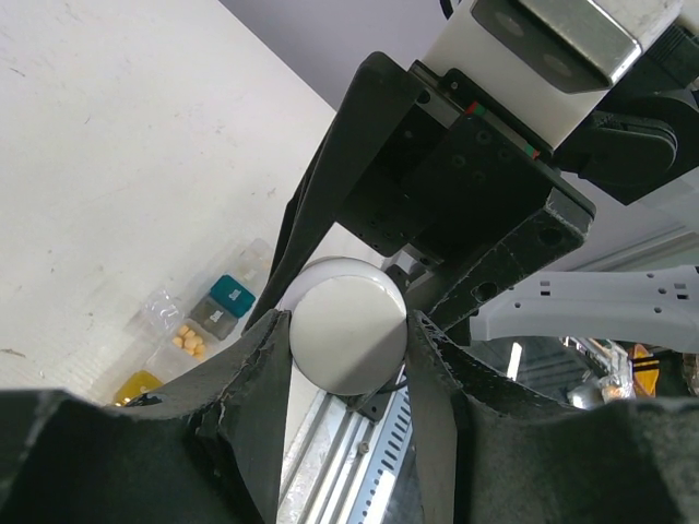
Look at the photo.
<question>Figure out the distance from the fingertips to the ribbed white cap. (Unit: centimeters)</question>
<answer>1.2 centimeters</answer>
